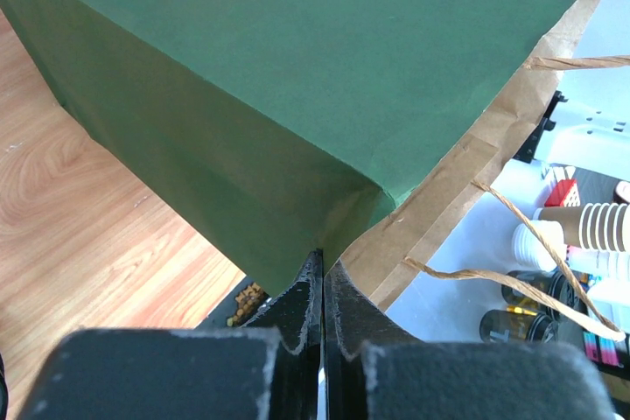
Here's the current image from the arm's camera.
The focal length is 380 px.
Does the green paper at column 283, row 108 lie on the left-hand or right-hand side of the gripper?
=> Left
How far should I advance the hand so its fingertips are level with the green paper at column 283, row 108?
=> About 1.4 centimetres
